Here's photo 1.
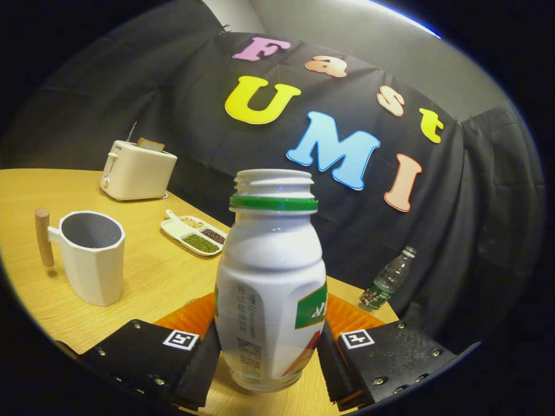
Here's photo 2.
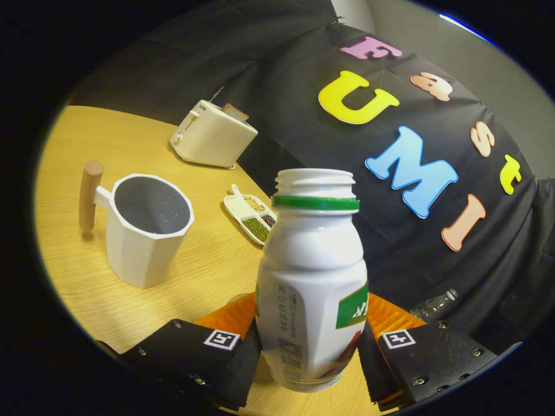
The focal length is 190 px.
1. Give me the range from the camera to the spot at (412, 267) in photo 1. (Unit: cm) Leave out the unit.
67.8
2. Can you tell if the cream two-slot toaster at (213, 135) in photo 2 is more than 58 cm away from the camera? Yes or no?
no
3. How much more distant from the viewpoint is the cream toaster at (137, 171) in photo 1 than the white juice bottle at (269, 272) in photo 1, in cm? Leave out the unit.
34.3
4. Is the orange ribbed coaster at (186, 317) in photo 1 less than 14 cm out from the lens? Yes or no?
yes
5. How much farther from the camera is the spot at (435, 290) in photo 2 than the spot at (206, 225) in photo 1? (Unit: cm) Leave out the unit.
9.1
